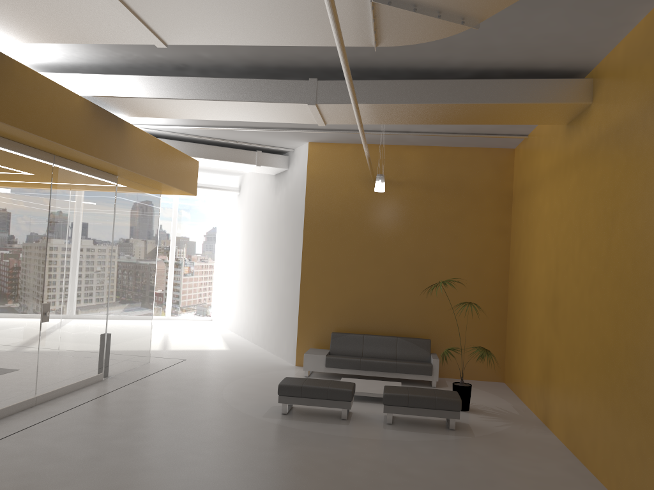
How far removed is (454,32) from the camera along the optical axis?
4895 millimetres

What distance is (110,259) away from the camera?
9088mm

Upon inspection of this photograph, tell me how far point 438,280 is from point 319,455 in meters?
5.68

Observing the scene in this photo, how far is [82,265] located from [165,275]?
998 centimetres

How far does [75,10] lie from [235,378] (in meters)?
6.53

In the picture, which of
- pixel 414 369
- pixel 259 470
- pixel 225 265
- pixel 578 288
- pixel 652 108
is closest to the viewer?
pixel 652 108

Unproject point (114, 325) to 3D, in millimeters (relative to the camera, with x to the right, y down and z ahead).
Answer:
(-3496, 1330, 9325)

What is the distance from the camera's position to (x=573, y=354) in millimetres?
6797

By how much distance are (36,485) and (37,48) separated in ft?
16.7

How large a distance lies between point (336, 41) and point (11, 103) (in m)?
3.66

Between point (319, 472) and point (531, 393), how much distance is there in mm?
4472

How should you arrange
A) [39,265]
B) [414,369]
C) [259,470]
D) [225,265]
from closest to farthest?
[259,470] < [39,265] < [414,369] < [225,265]

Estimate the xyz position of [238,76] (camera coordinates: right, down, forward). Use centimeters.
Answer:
(-119, -226, 762)

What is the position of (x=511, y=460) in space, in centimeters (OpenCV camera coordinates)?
(203, 238, 625)

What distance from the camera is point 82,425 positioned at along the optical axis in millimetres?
6608

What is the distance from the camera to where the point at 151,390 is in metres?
8.52

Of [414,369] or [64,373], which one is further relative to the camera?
[414,369]

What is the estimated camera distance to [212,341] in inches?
550

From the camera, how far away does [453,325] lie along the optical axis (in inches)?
430

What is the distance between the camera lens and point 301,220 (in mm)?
11494

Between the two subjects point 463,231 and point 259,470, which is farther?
point 463,231

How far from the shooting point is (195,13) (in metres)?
4.82

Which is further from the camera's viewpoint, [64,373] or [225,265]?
[225,265]
